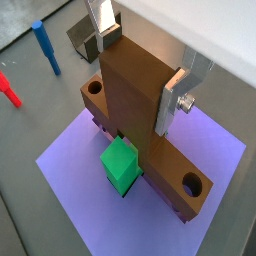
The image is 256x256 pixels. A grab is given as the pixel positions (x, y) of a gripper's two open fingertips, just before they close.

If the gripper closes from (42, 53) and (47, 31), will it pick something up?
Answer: Yes

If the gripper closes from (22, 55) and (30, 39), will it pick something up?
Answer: No

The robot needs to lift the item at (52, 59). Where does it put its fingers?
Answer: [[34, 47], [53, 36]]

